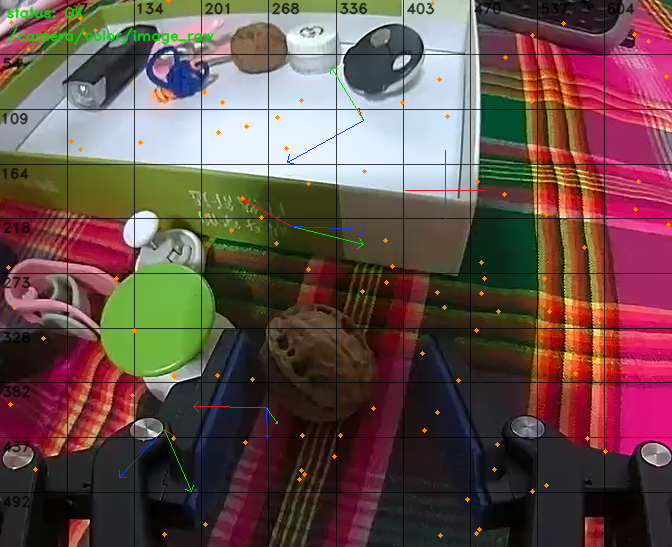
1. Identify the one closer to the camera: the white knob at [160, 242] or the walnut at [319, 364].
the walnut
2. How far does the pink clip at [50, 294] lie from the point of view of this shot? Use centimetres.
around 13.6 centimetres
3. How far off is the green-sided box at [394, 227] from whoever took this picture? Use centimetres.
around 12.7 centimetres
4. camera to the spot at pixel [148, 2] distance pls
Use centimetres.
around 22.3 centimetres
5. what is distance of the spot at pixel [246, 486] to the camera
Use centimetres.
around 11.1 centimetres
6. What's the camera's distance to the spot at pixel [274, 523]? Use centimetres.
around 10.5 centimetres
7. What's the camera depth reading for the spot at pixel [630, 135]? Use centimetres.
around 17.5 centimetres
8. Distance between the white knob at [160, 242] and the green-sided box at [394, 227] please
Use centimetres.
around 7.3 centimetres
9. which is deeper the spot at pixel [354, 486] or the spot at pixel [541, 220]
the spot at pixel [541, 220]
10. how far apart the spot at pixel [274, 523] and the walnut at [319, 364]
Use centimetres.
around 4.6 centimetres
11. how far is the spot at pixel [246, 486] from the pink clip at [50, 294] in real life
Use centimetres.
around 9.3 centimetres
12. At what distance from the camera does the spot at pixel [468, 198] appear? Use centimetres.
around 11.4 centimetres
